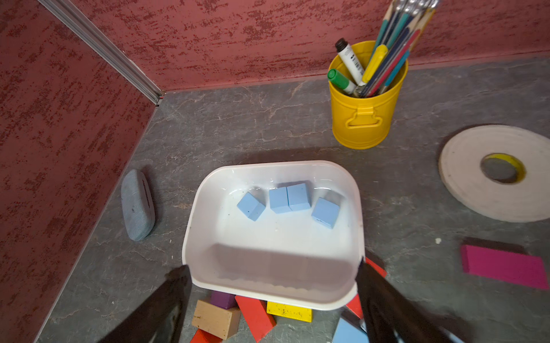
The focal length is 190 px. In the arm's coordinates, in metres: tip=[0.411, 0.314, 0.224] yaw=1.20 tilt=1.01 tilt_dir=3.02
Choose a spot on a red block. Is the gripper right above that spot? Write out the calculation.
Red block: pixel (260, 322)
Going straight down, the gripper lands at: (325, 281)
Gap right in the image ≈ -0.087 m
Gap up in the image ≈ -0.046 m
Image right, in the arm's axes = (cos(yaw), sin(yaw)) = (cos(1.20), sin(1.20)) = (0.362, 0.932)
Image up, in the arm's axes = (-sin(yaw), cos(yaw)) = (-0.932, 0.362)
Move = gap right × image right + gap up × image up = -0.087 × (0.362, 0.932) + (-0.046) × (-0.932, 0.362) = (0.011, -0.098) m
Target = tip + move = (0.411, 0.314) + (0.011, -0.098) = (0.422, 0.216) m
Distance to move = √(0.011² + (-0.098)²) = 0.099 m
Lined up (within 0.02 m)? 0.099 ≥ 0.02, so no
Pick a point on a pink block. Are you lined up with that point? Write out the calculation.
Pink block: pixel (476, 256)
Going straight down, the gripper lands at: (325, 281)
Gap right in the image ≈ 0.168 m
Gap up in the image ≈ 0.024 m
Image right, in the arm's axes = (cos(yaw), sin(yaw)) = (cos(1.20), sin(1.20)) = (0.362, 0.932)
Image up, in the arm's axes = (-sin(yaw), cos(yaw)) = (-0.932, 0.362)
Move = gap right × image right + gap up × image up = 0.168 × (0.362, 0.932) + 0.024 × (-0.932, 0.362) = (0.038, 0.165) m
Target = tip + move = (0.411, 0.314) + (0.038, 0.165) = (0.449, 0.479) m
Distance to move = √(0.038² + 0.165²) = 0.169 m
Lined up (within 0.02 m)? 0.169 ≥ 0.02, so no
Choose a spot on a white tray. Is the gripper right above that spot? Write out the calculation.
White tray: pixel (278, 259)
Going straight down, the gripper lands at: (325, 281)
Gap right in the image ≈ -0.066 m
Gap up in the image ≈ 0.027 m
Image right, in the arm's axes = (cos(yaw), sin(yaw)) = (cos(1.20), sin(1.20)) = (0.362, 0.932)
Image up, in the arm's axes = (-sin(yaw), cos(yaw)) = (-0.932, 0.362)
Move = gap right × image right + gap up × image up = -0.066 × (0.362, 0.932) + 0.027 × (-0.932, 0.362) = (-0.049, -0.052) m
Target = tip + move = (0.411, 0.314) + (-0.049, -0.052) = (0.362, 0.262) m
Distance to move = √((-0.049)² + (-0.052)²) = 0.071 m
Lined up (within 0.02 m)? 0.071 ≥ 0.02, so no
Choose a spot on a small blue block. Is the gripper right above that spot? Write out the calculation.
Small blue block: pixel (249, 205)
Going straight down, the gripper lands at: (325, 281)
Gap right in the image ≈ -0.104 m
Gap up in the image ≈ 0.099 m
Image right, in the arm's axes = (cos(yaw), sin(yaw)) = (cos(1.20), sin(1.20)) = (0.362, 0.932)
Image up, in the arm's axes = (-sin(yaw), cos(yaw)) = (-0.932, 0.362)
Move = gap right × image right + gap up × image up = -0.104 × (0.362, 0.932) + 0.099 × (-0.932, 0.362) = (-0.130, -0.061) m
Target = tip + move = (0.411, 0.314) + (-0.130, -0.061) = (0.281, 0.253) m
Distance to move = √((-0.130)² + (-0.061)²) = 0.144 m
Lined up (within 0.02 m)? 0.144 ≥ 0.02, so no
